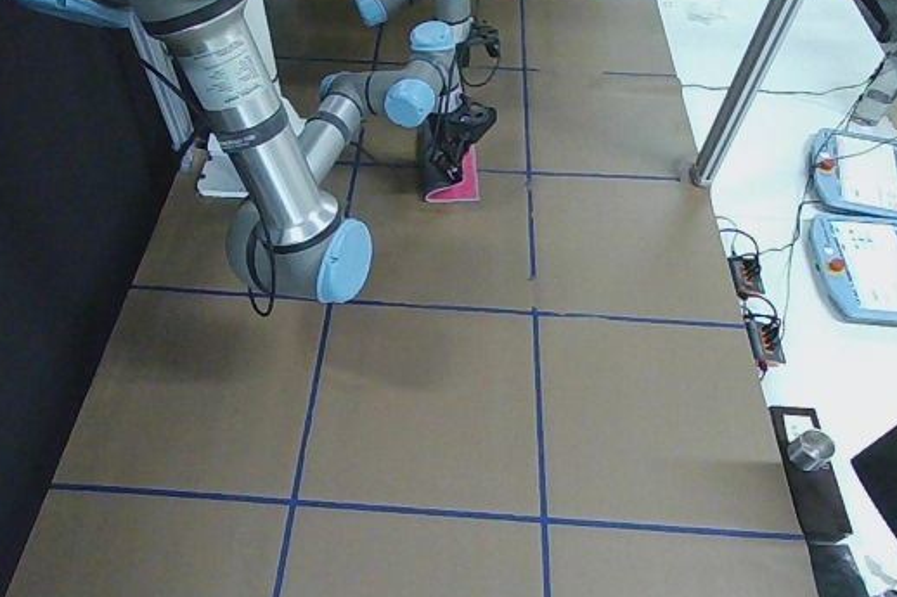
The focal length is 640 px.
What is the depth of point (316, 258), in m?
0.840
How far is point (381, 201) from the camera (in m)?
1.411
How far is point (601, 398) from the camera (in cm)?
113.1
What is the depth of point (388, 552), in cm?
97.6
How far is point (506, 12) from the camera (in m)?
1.863
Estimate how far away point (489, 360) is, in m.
1.175
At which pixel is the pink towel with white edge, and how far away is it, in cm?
(468, 189), 141.1 cm
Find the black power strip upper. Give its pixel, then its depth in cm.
(745, 269), 137.7 cm
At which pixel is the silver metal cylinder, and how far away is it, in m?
(809, 450), 1.082 m
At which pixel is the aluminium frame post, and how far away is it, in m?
(747, 92), 1.234 m
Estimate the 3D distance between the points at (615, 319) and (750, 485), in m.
0.368
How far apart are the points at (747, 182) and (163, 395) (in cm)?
143.7
